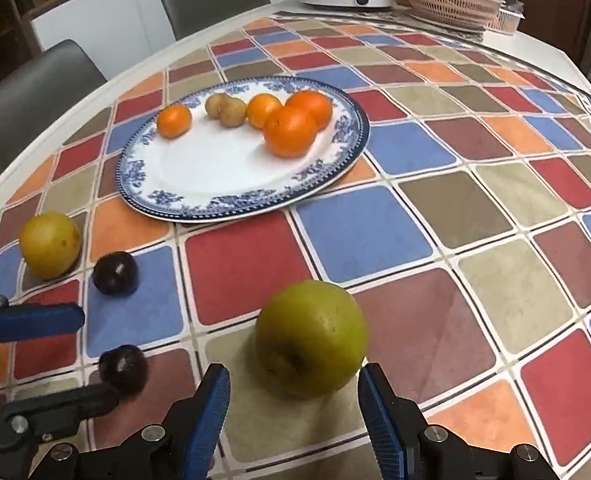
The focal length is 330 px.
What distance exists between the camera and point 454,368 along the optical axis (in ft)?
0.467

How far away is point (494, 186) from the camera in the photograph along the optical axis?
0.225m

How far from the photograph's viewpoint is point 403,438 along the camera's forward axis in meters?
0.069

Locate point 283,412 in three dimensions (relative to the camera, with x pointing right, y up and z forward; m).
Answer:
(-0.005, -0.080, 0.137)

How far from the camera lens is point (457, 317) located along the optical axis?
0.160 meters

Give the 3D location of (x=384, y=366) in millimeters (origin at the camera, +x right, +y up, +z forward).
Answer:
(44, -61, 147)

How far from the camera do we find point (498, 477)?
0.178 feet

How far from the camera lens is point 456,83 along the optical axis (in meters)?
0.350

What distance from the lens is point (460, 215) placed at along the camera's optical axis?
20.6 centimetres

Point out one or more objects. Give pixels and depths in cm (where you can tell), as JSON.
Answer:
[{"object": "yellow pear", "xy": [49, 243], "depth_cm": 17.5}, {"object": "blue-and-white plate", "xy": [183, 195], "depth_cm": 22.6}, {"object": "pink basket", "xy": [453, 2]}, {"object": "green pear", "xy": [311, 338], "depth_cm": 11.5}]

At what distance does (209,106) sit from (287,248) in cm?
18.3

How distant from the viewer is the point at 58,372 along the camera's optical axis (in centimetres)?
15.3

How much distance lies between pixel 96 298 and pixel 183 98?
23.9cm

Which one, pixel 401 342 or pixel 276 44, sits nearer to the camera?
pixel 401 342

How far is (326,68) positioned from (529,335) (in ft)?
1.200

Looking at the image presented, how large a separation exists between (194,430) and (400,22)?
0.770 metres

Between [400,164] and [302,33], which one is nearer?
[400,164]

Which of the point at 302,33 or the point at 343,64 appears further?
the point at 302,33
